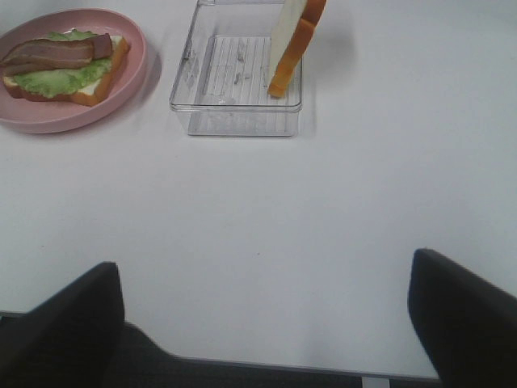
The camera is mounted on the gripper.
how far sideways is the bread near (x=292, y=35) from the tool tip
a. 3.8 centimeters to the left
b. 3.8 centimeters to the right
b
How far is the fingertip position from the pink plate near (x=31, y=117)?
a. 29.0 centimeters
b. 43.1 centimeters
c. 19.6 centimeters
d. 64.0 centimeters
b
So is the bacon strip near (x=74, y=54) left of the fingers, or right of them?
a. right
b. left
b
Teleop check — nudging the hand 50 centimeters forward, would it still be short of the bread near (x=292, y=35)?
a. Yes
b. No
b
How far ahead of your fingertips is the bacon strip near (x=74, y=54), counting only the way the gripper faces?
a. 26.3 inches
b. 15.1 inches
b
